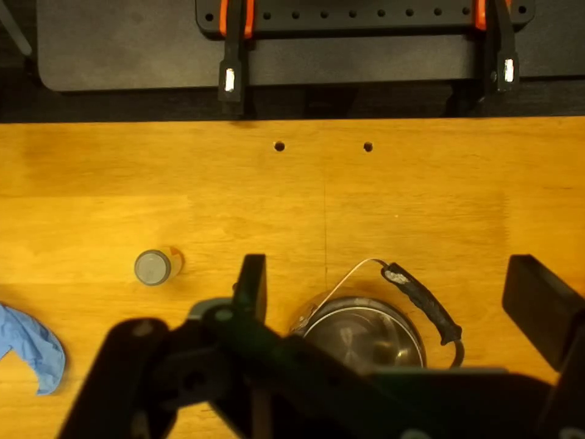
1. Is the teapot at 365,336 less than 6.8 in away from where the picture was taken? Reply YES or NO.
NO
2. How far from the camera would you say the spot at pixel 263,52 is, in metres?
0.411 m
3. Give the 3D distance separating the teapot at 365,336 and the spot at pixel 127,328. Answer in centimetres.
30.2 cm
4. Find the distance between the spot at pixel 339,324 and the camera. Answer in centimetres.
37.8 cm
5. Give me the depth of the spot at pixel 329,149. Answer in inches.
15.7 in
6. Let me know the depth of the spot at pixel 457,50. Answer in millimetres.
411 mm
